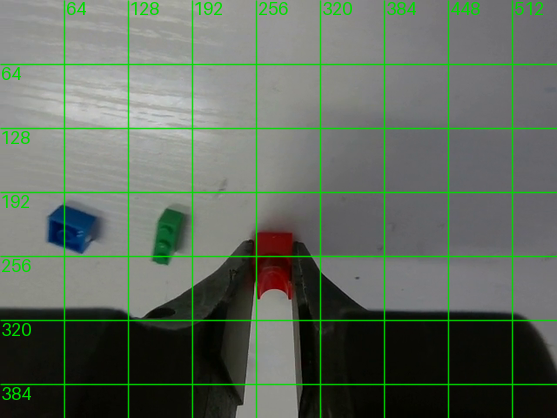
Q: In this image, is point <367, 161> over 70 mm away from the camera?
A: Yes.
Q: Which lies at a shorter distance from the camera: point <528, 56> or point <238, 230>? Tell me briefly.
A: Point <528, 56>.
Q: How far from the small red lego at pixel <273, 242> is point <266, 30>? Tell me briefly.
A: 76 mm
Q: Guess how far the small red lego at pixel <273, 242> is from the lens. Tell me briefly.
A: It's about 138 mm away.
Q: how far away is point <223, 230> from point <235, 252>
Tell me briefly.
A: My estimate is 27 mm.
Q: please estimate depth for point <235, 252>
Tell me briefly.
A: That's 125 mm.
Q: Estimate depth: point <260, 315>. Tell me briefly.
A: 82 mm, roughly.
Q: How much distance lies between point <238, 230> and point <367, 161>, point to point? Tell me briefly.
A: My estimate is 62 mm.
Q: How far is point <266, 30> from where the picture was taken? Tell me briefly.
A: Approximately 105 mm.
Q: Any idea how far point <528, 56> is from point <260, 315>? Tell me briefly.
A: Straight line: 110 mm.
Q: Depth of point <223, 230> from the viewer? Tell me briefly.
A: The depth is 150 mm.
